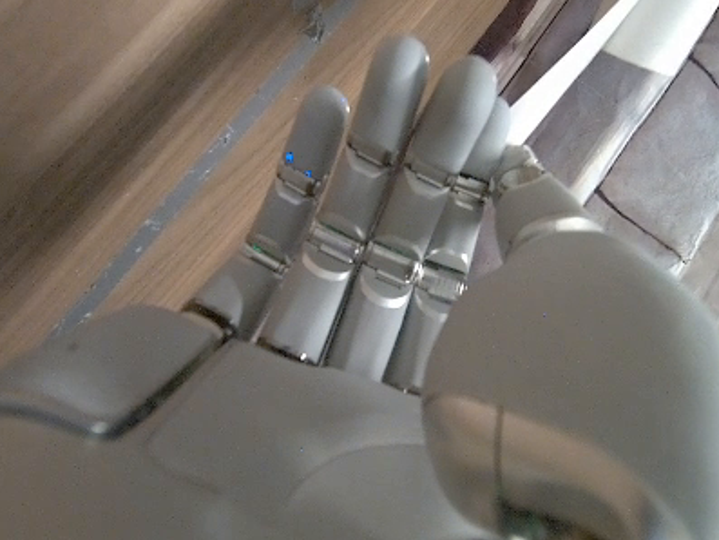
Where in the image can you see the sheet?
[627,26]

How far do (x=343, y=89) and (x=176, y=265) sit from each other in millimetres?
176

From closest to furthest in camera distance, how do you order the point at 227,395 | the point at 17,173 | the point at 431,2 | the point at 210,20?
1. the point at 227,395
2. the point at 17,173
3. the point at 210,20
4. the point at 431,2

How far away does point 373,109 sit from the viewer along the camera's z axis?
0.114 metres

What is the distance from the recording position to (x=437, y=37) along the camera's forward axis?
0.413 metres

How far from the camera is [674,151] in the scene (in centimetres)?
48.4

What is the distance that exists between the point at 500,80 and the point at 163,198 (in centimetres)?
45.1

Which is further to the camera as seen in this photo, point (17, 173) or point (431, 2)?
point (431, 2)

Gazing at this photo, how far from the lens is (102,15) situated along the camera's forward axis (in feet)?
0.507

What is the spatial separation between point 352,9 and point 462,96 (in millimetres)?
197

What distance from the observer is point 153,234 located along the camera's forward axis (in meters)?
0.252

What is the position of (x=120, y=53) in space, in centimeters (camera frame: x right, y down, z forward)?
(-9.2, -7.8, 16.8)

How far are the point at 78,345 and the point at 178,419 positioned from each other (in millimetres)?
20

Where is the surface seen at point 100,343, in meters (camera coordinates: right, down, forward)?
(-0.041, 0.011, 0.070)

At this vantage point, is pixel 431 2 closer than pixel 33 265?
No

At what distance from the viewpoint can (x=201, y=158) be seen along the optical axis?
9.64 inches

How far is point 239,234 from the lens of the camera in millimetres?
340

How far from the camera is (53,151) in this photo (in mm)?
173
